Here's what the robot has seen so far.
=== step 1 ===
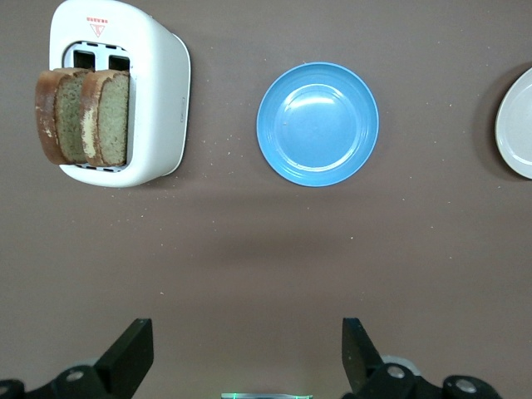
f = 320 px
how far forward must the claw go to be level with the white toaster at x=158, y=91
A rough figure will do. 251 mm.
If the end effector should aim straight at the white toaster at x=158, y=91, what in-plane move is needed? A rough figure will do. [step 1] Left by 128 mm and up by 181 mm.
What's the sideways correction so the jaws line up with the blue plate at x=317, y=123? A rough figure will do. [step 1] Right by 92 mm.
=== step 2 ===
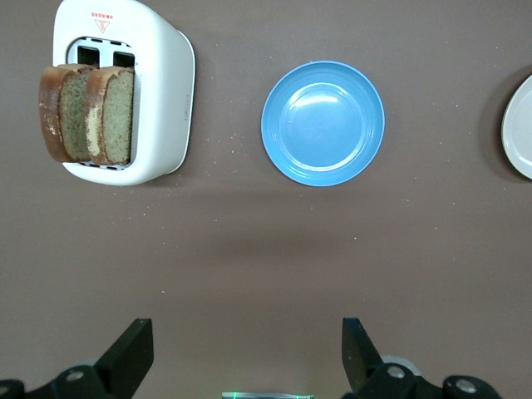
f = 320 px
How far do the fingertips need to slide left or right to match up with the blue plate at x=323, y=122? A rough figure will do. Right by 101 mm.
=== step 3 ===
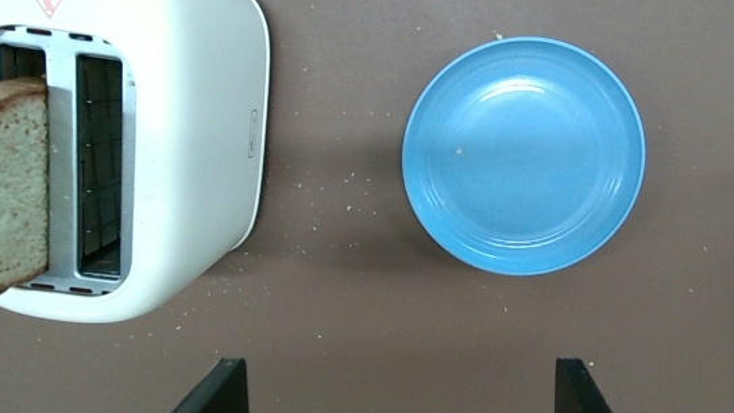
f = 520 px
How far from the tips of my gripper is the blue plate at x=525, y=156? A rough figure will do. 304 mm.
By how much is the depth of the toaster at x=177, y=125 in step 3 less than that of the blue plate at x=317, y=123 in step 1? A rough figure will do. 249 mm.
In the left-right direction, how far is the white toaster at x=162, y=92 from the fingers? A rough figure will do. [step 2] Left by 120 mm.
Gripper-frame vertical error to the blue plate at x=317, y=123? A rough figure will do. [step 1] Up by 162 mm.
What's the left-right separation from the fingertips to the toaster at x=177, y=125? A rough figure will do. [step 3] Left by 135 mm.
